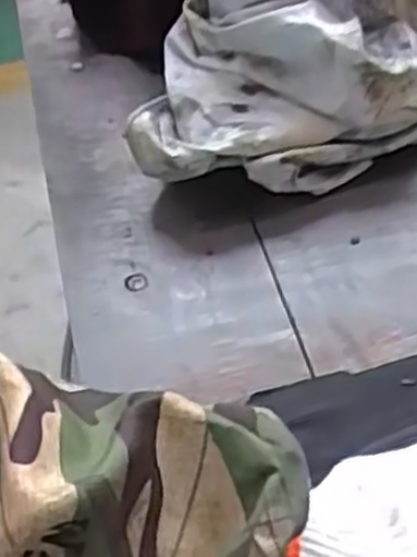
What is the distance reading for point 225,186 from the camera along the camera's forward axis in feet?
1.567

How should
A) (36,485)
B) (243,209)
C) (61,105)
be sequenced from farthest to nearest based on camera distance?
(61,105)
(243,209)
(36,485)

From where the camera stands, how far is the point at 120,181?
19.03 inches

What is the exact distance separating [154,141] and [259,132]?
56mm

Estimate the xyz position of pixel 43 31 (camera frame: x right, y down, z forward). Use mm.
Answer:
(-115, -172, 594)

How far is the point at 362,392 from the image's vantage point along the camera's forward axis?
14.85 inches

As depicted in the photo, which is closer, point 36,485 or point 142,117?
point 36,485

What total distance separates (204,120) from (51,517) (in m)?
0.283

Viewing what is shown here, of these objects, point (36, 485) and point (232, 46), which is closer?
point (36, 485)

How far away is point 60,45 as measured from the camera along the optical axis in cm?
57.9

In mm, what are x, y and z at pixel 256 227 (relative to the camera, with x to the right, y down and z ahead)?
(26, -27, 451)

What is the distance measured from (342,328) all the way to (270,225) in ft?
0.257

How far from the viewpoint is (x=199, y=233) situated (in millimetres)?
451

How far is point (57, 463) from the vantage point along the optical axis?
240 mm

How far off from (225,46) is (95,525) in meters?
0.327

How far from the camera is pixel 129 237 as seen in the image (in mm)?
457

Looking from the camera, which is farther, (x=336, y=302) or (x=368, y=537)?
(x=336, y=302)

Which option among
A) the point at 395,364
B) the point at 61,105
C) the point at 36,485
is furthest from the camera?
the point at 61,105

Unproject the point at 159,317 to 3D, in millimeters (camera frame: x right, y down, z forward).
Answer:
(-24, 19, 417)

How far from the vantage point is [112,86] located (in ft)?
1.793

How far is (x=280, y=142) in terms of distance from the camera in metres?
0.449

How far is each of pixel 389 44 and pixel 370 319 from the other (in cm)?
16.5
